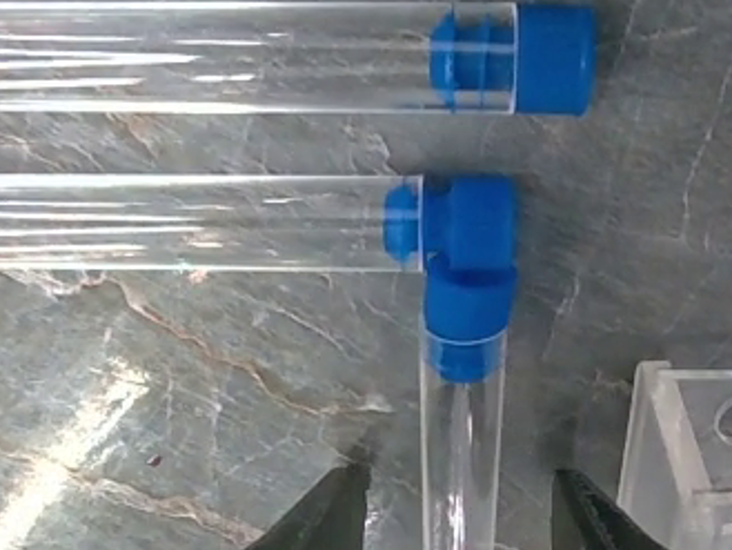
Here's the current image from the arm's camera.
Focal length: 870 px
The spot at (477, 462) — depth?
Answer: The spot at (477, 462) sits about 14.7 centimeters away.
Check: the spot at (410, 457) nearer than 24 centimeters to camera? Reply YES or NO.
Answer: YES
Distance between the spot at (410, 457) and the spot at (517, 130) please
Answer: Looks like 6.0 centimeters.
